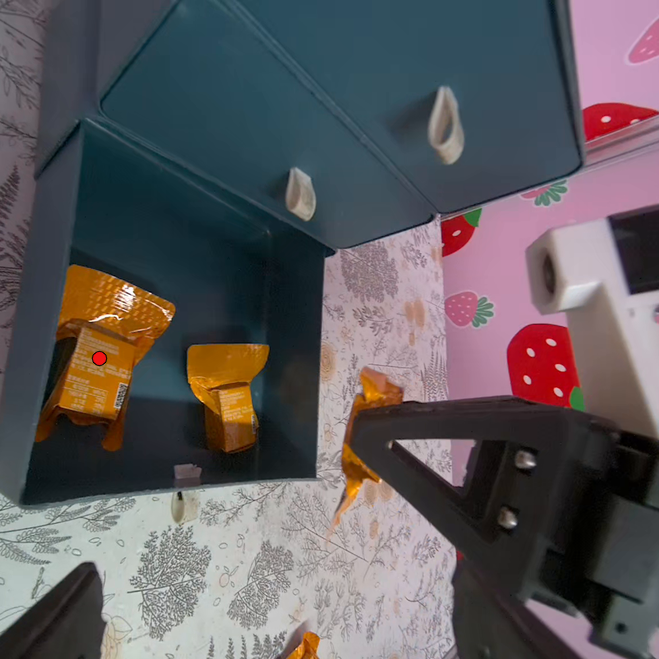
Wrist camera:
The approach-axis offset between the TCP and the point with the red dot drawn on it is 119 mm.
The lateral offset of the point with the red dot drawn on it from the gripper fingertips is 97 mm to the left.
